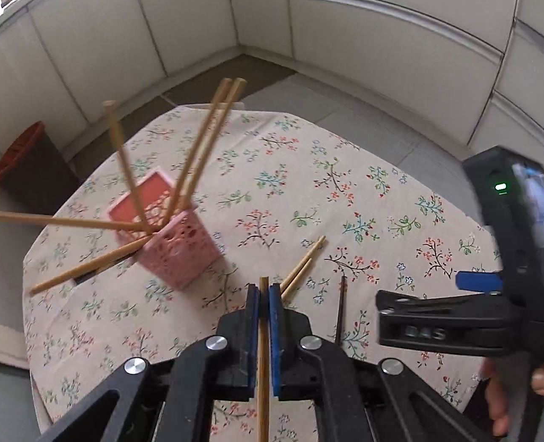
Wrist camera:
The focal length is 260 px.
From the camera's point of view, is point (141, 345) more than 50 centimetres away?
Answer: No
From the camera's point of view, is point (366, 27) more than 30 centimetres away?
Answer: Yes
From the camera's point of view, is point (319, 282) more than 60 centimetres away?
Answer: No
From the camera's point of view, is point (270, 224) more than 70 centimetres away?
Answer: No
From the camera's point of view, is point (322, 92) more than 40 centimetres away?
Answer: Yes
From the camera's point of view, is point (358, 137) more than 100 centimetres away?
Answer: No
